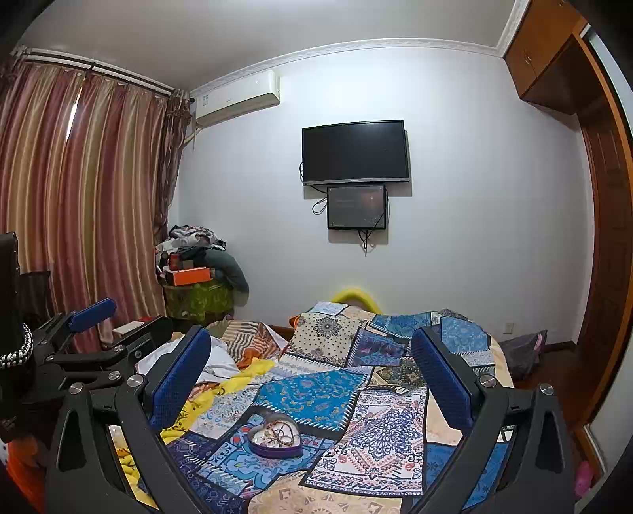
Operator: Tell me if the spot at pixel (419, 295) is beyond 3000 mm from the camera.
Robot: nope
Operator: Between the spot at pixel (186, 207) and the spot at pixel (324, 407), which is nearer the lens?
Robot: Should be the spot at pixel (324, 407).
Operator: In this picture, how far from the camera is the spot at pixel (412, 329)?
Robot: That's 918 mm.
Operator: Depth order question: does the spot at pixel (308, 375) come after the spot at pixel (372, 69) going away from the camera?
Robot: nope
Operator: What's the length of the vector from the spot at pixel (242, 361) to the spot at pixel (186, 207)?
Robot: Straight line: 1736 mm.
Operator: How far into the scene is the spot at pixel (242, 361), counting from the camera?
Robot: It's roughly 1065 mm from the lens.
